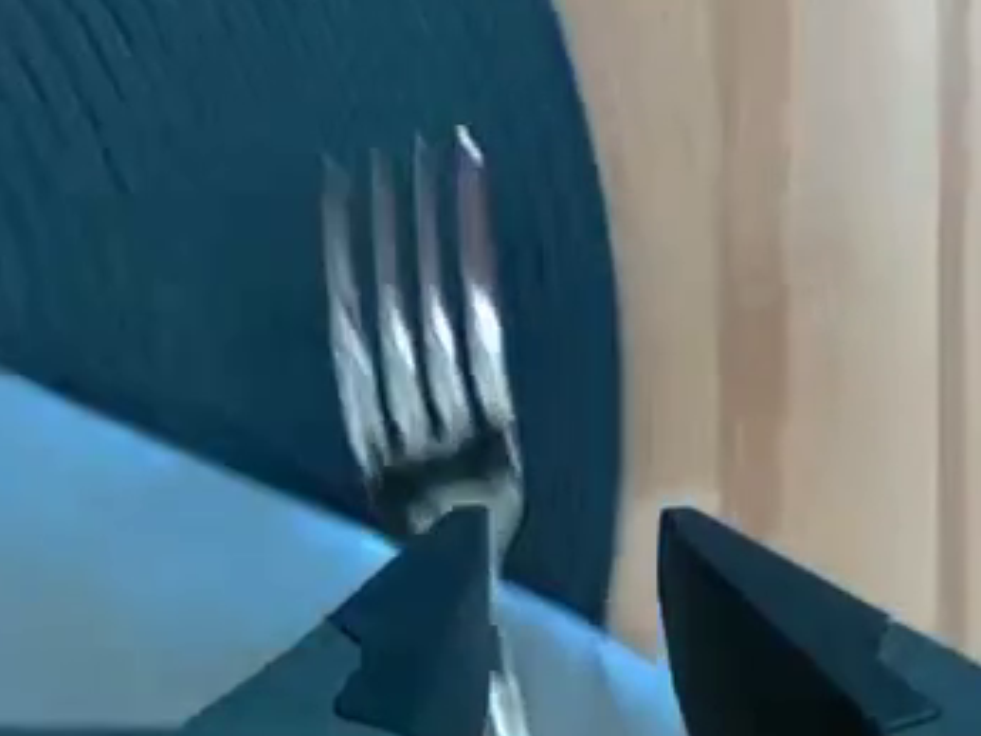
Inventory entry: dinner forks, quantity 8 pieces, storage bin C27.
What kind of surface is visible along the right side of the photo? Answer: A light-coloured wooden surface is visible along the right side.
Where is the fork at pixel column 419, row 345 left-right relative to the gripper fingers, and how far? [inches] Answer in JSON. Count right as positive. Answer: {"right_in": -1.0}
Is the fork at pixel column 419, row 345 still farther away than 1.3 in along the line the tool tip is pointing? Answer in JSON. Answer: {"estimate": true}
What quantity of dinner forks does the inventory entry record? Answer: 8 pieces
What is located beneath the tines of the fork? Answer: A dark blue item with a curved edge is beneath the tines of the fork.
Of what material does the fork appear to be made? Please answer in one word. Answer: Metal
